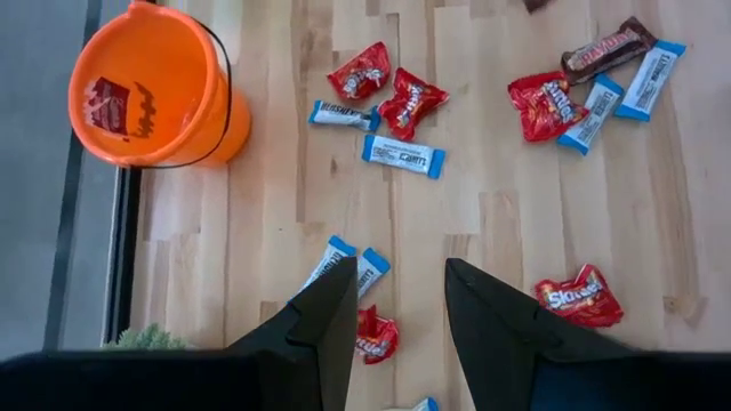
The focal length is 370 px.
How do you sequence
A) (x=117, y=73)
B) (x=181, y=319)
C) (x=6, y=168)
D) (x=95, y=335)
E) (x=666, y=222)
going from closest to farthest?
(x=666, y=222)
(x=117, y=73)
(x=181, y=319)
(x=95, y=335)
(x=6, y=168)

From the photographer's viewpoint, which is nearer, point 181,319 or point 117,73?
point 117,73

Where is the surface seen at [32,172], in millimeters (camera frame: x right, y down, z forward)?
(-1478, -160, 1609)

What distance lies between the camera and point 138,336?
394 millimetres

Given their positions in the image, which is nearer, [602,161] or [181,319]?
[602,161]

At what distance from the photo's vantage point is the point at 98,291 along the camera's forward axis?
146.3 centimetres

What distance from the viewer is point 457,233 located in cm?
42.0

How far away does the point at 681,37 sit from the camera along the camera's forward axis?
1.326 ft

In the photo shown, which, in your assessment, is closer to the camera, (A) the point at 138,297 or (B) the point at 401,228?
(B) the point at 401,228

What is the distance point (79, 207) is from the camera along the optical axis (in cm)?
153.8

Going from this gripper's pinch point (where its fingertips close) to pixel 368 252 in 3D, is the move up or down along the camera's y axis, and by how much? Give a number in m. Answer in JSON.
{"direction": "down", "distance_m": 0.031}

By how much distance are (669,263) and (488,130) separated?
232mm

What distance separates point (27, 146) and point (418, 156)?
78.44 inches

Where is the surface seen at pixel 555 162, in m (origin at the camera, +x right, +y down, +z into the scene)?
(0.208, -0.052, 0.411)

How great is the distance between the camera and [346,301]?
0.08 metres

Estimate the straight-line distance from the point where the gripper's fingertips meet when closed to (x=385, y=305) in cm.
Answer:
32.8

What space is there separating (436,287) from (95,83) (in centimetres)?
43.6

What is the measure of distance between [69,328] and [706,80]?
6.572ft

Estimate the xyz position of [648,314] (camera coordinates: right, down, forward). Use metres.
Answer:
(0.286, 0.108, 0.374)

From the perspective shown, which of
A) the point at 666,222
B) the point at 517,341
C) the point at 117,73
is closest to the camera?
the point at 517,341

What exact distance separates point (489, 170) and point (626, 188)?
0.471 ft

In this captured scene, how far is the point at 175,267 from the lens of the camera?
481 mm

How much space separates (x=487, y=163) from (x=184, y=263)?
0.40 m

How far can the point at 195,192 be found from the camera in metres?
0.49

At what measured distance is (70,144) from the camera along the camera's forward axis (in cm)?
158.8

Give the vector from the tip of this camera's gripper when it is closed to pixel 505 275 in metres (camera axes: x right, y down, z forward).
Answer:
(0.140, 0.054, 0.295)

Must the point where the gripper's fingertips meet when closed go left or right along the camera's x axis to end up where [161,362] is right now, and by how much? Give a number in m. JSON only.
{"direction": "left", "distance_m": 0.030}
